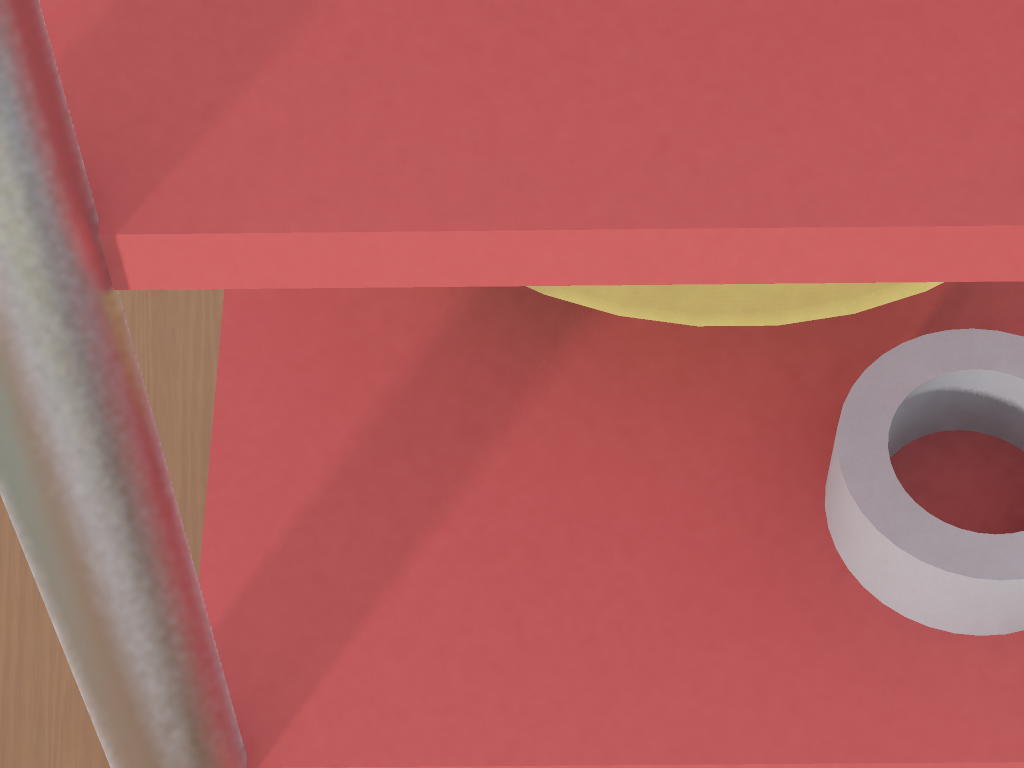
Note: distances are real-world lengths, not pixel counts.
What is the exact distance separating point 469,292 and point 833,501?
0.263ft

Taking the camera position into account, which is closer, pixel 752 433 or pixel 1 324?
pixel 1 324

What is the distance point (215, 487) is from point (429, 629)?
4.7 cm

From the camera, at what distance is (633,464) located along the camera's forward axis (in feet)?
1.256

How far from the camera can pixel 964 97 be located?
24.5 cm

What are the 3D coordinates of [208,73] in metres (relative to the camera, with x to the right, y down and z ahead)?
(-0.034, -0.035, 0.249)

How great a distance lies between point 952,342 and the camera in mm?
373

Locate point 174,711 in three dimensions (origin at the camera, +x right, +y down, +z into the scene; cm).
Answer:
(-4.8, 4.7, 31.4)

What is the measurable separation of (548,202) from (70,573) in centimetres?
8.4

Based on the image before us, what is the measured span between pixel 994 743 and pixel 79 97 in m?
0.188

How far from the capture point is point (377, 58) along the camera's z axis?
9.83 inches

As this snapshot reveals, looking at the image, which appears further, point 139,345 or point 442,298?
point 139,345

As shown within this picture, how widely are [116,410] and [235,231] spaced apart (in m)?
0.031

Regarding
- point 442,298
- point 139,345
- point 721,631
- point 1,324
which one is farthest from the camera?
point 139,345

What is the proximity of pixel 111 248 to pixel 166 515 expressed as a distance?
0.173ft

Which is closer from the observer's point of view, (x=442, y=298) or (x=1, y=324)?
(x=1, y=324)

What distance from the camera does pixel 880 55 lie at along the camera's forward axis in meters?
0.249

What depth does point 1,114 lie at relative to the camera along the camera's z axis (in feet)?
0.682

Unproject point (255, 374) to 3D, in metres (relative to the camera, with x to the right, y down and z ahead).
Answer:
(-0.046, -0.002, 0.395)

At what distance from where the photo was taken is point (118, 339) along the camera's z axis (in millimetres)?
248

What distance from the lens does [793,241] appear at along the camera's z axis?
23.7cm

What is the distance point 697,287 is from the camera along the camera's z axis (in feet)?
1.260

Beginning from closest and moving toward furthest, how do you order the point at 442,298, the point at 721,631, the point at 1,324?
the point at 1,324
the point at 721,631
the point at 442,298
